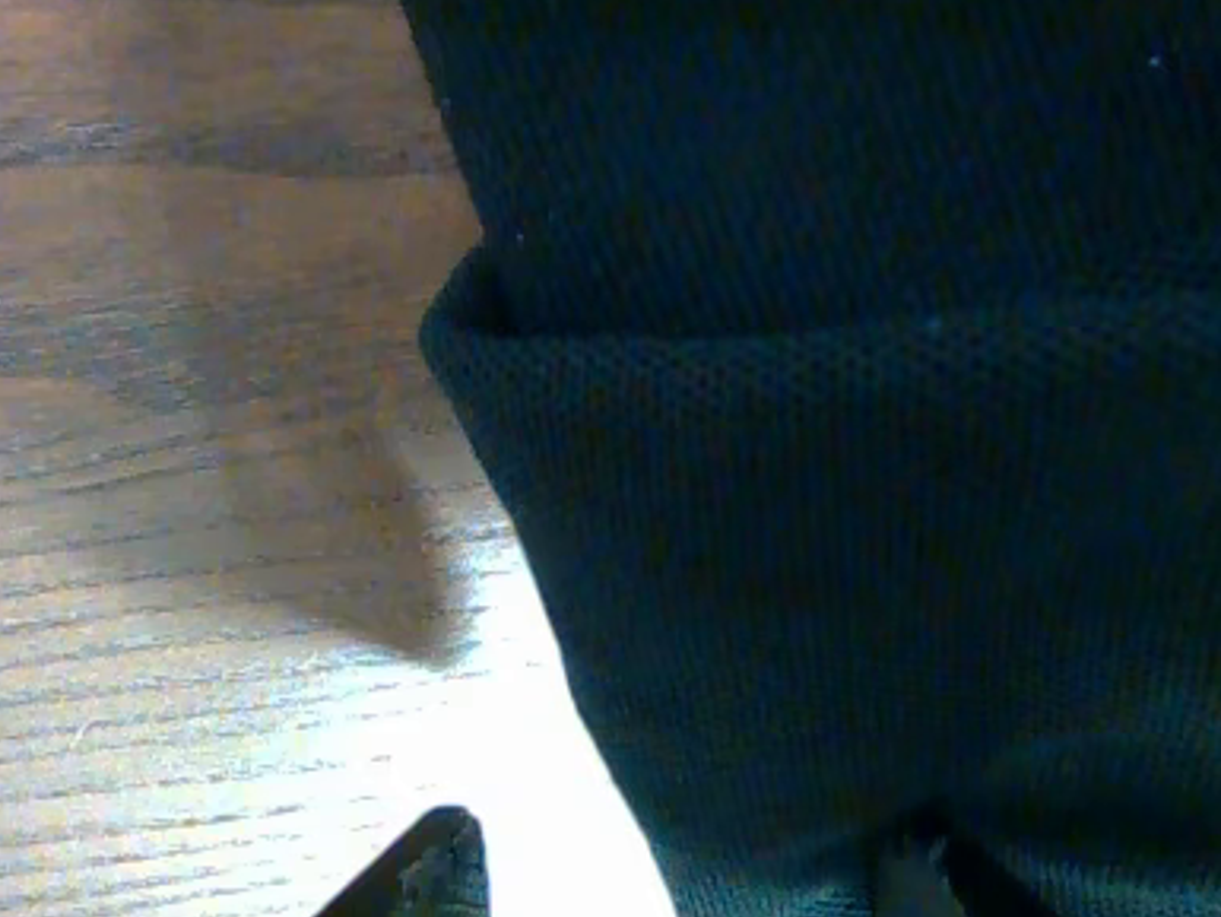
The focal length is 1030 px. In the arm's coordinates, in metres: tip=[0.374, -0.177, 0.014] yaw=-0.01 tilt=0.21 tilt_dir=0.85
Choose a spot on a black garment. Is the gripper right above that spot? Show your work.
Black garment: at (1060, 328)
Where the gripper would land: (671, 846)
Error right in the picture ≈ 0.030 m
Error up in the picture ≈ 0.049 m
Picture right, in the arm's axes = (cos(yaw), sin(yaw)) = (cos(-0.01), sin(-0.01)) = (1.000, -0.010)
Picture up, in the arm's axes = (-sin(yaw), cos(yaw)) = (0.010, 1.000)
Move = error right · picture right + error up · picture up = 0.030 · (1.000, -0.010) + 0.049 · (0.010, 1.000) = (0.030, 0.049) m
Goal = tip + move = (0.374, -0.177) + (0.030, 0.049) = (0.404, -0.128) m
Distance to move = √(0.030² + 0.049²) = 0.057 m
Lined up (within 0.02 m)? 0.057 ≥ 0.02, so no
